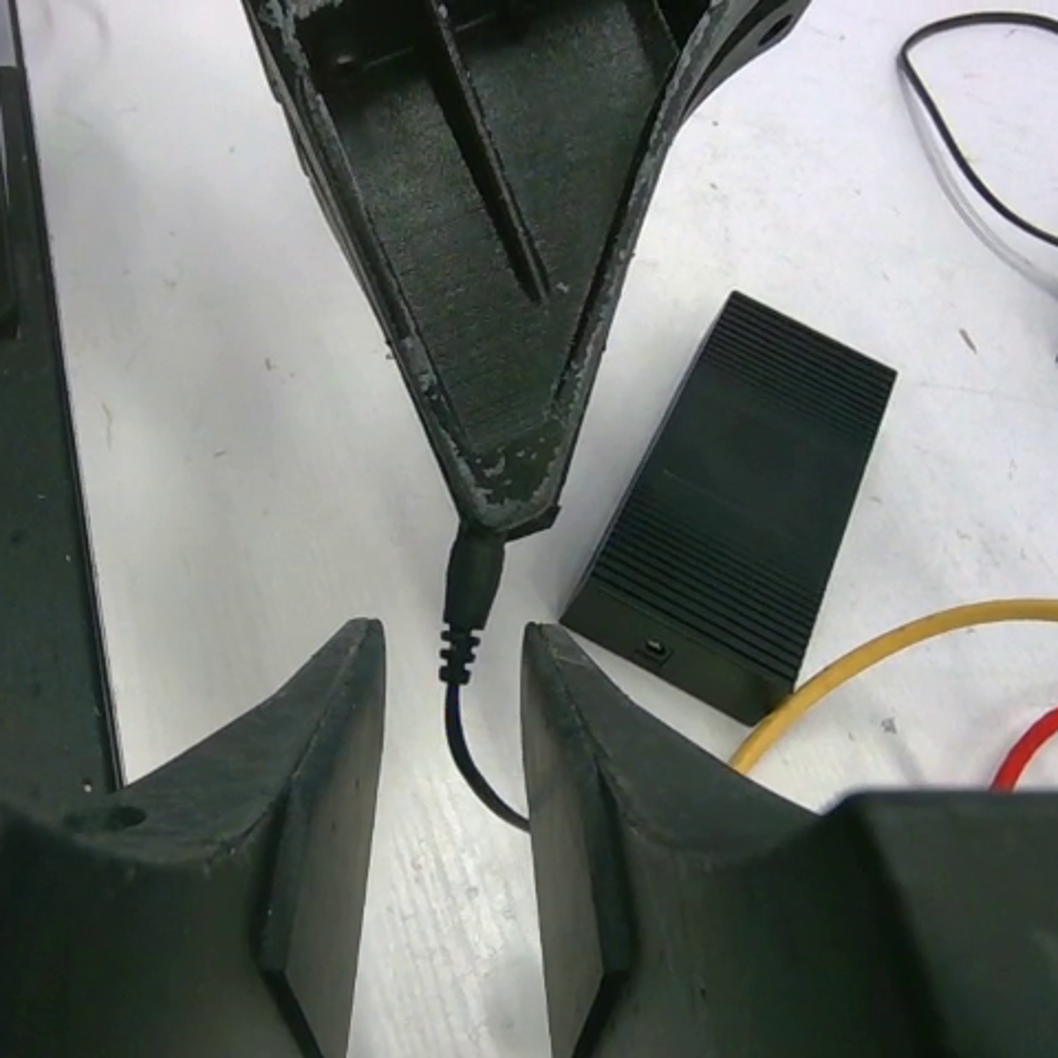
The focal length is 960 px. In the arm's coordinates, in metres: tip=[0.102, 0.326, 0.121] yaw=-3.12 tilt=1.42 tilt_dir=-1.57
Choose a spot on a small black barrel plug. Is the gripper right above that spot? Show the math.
Small black barrel plug: at (474, 580)
Where the gripper would land: (448, 653)
Error right in the image: about 0.003 m
Error up in the image: about 0.010 m
Image right, in the arm's axes = (cos(yaw), sin(yaw)) = (cos(-3.12), sin(-3.12)) = (-1.000, -0.022)
Image up, in the arm's axes = (-sin(yaw), cos(yaw)) = (0.022, -1.000)
Move = error right * image right + error up * image up = 0.003 * (-1.000, -0.022) + 0.010 * (0.022, -1.000) = (-0.003, -0.010) m
New position = tip + move = (0.102, 0.326) + (-0.003, -0.010) = (0.099, 0.316) m
Distance to move = sqrt((-0.003)^2 + (-0.010)^2) = 0.010 m
Lined up (within 0.02 m)? 0.010 < 0.02, so yes
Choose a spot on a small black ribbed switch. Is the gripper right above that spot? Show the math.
Small black ribbed switch: at (737, 530)
Where the gripper would land: (448, 653)
Error right in the image: about 0.101 m
Error up in the image: about 0.088 m
Image right, in the arm's axes = (cos(yaw), sin(yaw)) = (cos(-3.12), sin(-3.12)) = (-1.000, -0.022)
Image up, in the arm's axes = (-sin(yaw), cos(yaw)) = (0.022, -1.000)
Move = error right * image right + error up * image up = 0.101 * (-1.000, -0.022) + 0.088 * (0.022, -1.000) = (-0.099, -0.090) m
New position = tip + move = (0.102, 0.326) + (-0.099, -0.090) = (0.003, 0.236) m
Distance to move = sqrt((-0.099)^2 + (-0.090)^2) = 0.134 m
Lined up (within 0.02 m)? 0.134 >= 0.02, so no
